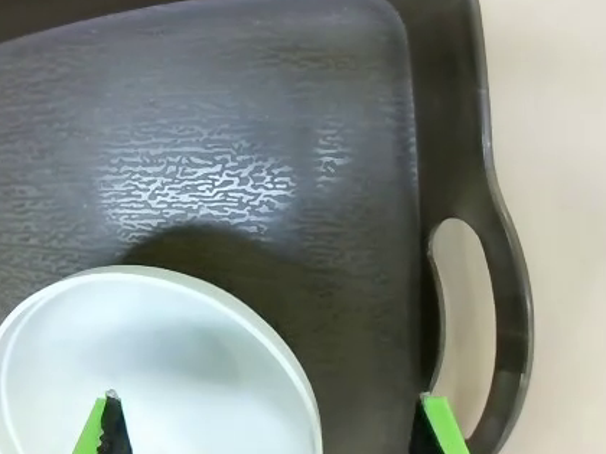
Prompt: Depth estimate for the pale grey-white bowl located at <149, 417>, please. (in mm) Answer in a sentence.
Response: Seen from the camera, the pale grey-white bowl located at <149, 417> lies at a depth of 163 mm.

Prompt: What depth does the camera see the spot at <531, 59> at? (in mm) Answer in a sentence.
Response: Looking through the camera, the spot at <531, 59> is about 175 mm away.

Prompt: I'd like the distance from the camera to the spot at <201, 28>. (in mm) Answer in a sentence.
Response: The spot at <201, 28> lies at roughly 175 mm from the camera.

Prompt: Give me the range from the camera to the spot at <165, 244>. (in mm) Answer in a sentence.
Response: The camera depth at the spot at <165, 244> is 189 mm.

